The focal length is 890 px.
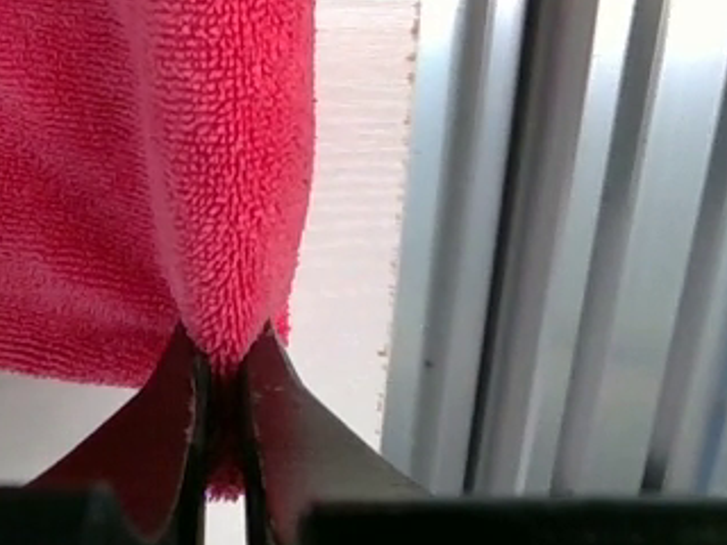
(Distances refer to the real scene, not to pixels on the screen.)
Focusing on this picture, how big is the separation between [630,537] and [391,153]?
0.169 meters

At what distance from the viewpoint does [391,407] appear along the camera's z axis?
0.788ft

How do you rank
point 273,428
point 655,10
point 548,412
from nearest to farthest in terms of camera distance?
point 273,428 → point 655,10 → point 548,412

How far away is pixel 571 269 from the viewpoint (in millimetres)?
233

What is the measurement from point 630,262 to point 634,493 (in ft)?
0.244

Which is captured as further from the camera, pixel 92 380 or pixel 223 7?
pixel 92 380

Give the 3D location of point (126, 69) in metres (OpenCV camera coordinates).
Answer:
(-0.040, -0.035, 0.147)

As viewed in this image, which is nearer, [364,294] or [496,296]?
[364,294]

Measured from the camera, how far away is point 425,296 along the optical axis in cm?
23.7

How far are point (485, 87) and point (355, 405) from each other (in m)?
0.084

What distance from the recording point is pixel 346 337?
216mm

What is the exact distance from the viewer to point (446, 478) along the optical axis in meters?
0.257

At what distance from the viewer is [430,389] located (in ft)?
0.811

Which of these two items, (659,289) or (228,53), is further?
(659,289)

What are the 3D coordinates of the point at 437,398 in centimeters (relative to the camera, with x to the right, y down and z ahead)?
(2.0, 3.3, 25.0)

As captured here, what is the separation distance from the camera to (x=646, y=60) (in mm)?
218

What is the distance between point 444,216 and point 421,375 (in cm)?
4.4

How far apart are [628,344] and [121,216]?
0.149 meters

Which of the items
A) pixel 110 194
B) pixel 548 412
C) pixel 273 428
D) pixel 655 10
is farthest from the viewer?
pixel 548 412

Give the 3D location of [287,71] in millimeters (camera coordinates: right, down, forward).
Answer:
(-10, -28, 121)

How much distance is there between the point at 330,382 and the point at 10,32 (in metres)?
0.113

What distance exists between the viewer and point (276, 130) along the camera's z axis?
0.399ft

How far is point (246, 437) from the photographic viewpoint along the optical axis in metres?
0.097
